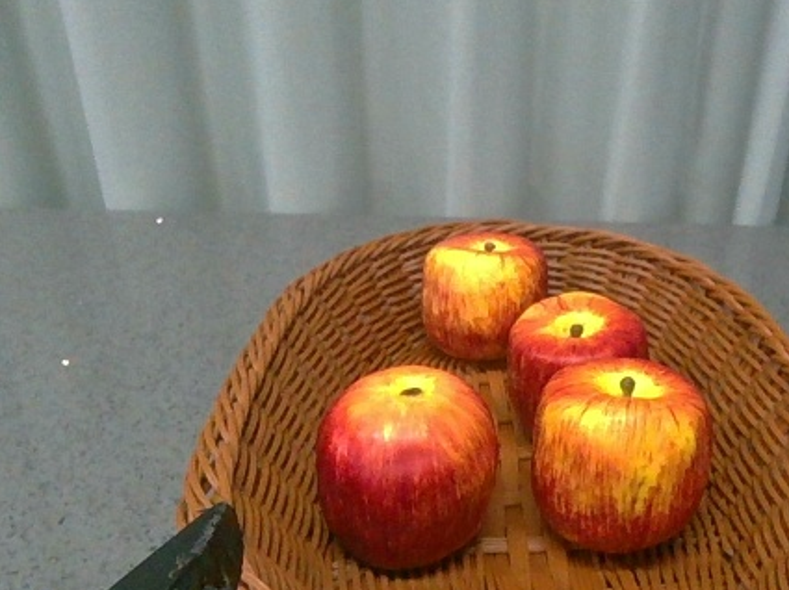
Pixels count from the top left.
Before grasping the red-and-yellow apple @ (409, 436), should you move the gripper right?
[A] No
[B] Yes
[A]
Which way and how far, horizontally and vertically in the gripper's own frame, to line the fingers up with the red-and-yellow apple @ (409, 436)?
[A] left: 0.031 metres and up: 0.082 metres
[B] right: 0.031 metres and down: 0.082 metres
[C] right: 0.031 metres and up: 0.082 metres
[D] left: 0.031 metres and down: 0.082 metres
[D]
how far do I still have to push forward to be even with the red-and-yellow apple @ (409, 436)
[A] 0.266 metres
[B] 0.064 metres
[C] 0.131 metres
[C]
